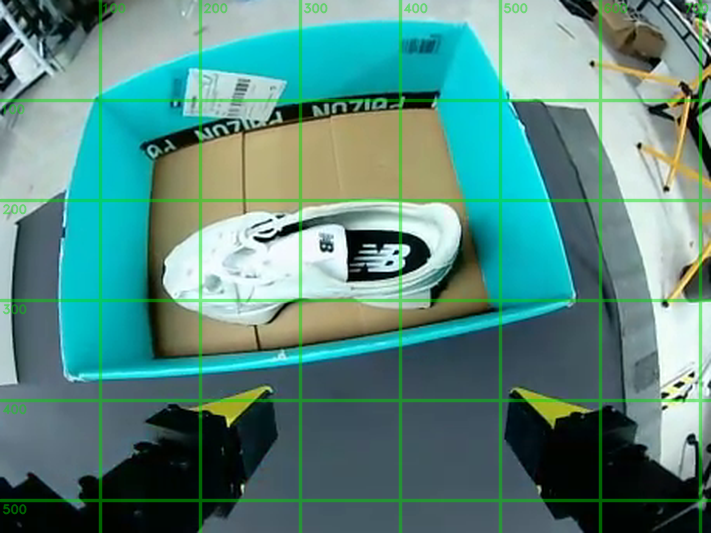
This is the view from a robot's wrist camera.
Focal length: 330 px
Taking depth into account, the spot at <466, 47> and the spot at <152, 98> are 33 centimetres apart.
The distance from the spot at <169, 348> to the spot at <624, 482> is 40 centimetres.
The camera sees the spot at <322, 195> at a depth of 36 centimetres.
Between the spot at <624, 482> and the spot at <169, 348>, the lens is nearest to the spot at <624, 482>.
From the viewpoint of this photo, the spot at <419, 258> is 29 centimetres away.
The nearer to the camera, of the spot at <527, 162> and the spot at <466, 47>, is the spot at <527, 162>.
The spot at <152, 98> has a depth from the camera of 27 centimetres.
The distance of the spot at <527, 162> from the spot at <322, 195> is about 22 centimetres.
